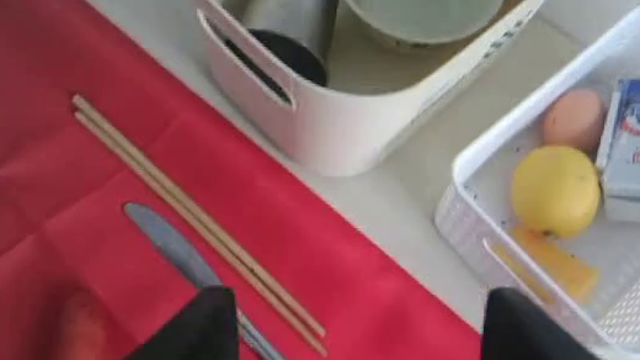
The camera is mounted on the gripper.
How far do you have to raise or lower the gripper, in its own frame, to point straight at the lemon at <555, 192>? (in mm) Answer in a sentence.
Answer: In the end effector's frame, the vertical correction needed to align with the lemon at <555, 192> is 79 mm down.
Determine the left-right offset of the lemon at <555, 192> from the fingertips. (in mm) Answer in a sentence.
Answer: The arm's lateral step to align the jaws with the lemon at <555, 192> is 126 mm right.
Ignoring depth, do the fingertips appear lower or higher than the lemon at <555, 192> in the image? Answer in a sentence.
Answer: The fingertips are lower in the image.
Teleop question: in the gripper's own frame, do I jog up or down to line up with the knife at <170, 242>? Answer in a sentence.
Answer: In the gripper frame, the vertical direction toward the knife at <170, 242> is down.
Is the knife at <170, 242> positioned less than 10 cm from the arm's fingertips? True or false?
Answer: False.
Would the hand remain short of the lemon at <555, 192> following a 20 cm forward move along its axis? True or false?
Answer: True.
